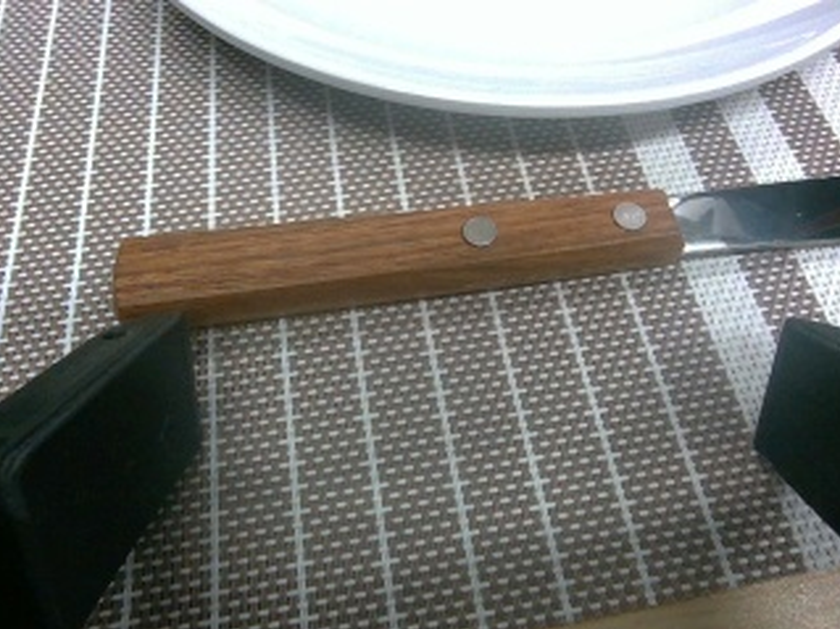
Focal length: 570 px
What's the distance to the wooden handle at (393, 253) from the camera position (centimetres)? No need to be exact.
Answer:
Approx. 10 cm.
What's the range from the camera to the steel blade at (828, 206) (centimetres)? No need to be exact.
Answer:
Approx. 11 cm.
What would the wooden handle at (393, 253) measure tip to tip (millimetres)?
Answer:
Approx. 99 mm.
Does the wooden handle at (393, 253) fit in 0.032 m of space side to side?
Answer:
Yes.
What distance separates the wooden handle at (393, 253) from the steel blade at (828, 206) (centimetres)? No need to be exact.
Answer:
Approx. 9 cm.
